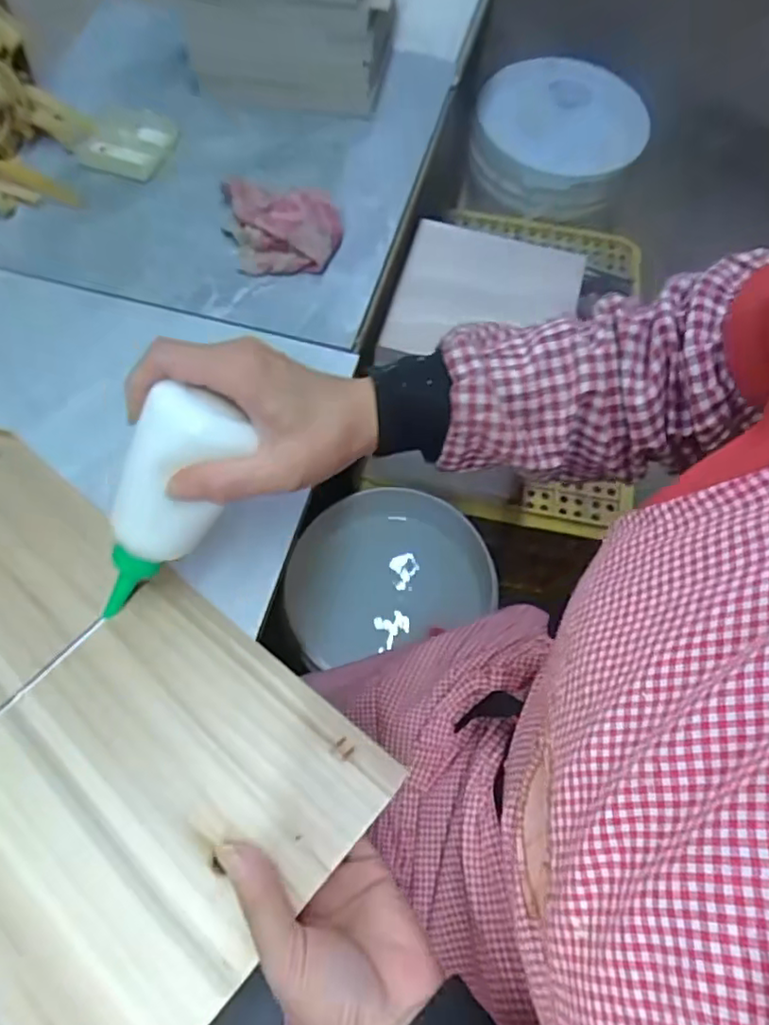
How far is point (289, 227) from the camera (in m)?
0.511
